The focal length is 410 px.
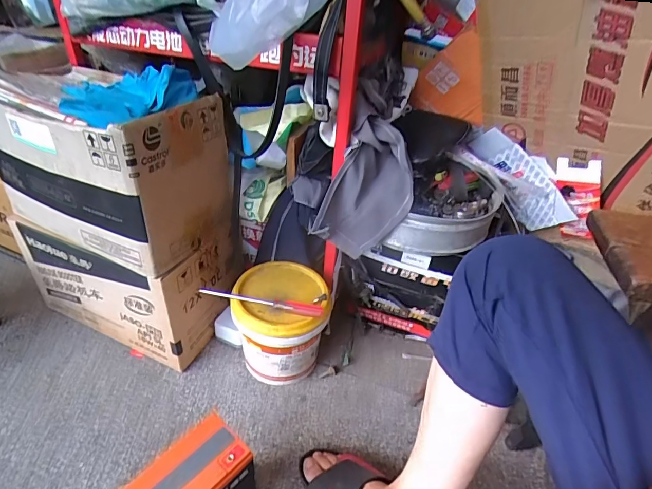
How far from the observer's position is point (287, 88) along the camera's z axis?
71.9 centimetres

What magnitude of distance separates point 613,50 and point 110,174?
0.687 m

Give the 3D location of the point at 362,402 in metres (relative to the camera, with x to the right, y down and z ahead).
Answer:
(0.066, 0.294, 0.764)

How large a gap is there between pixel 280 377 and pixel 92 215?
44.1 cm

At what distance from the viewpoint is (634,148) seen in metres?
0.641

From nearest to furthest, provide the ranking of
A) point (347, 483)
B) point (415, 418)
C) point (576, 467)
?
point (576, 467) → point (347, 483) → point (415, 418)

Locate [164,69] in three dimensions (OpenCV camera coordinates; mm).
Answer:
(-266, -287, 641)

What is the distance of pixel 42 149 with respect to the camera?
1.922ft

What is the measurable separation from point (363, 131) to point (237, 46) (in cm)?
26.5

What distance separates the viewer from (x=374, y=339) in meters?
0.893

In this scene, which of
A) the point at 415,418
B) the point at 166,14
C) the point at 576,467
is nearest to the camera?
the point at 576,467

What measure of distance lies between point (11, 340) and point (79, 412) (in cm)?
28.4

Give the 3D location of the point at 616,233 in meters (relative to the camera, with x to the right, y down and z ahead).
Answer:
(0.340, -0.012, 0.516)

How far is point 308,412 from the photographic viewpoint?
0.733m

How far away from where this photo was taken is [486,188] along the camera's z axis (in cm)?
79.9

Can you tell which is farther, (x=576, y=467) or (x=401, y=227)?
(x=401, y=227)

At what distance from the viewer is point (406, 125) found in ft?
2.485

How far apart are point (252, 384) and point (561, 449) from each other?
1.727 ft

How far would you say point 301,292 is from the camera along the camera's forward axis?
758 mm

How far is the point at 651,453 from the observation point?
349 mm

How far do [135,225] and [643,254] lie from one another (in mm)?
646

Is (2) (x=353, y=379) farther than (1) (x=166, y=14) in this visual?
Yes

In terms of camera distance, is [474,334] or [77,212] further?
[77,212]
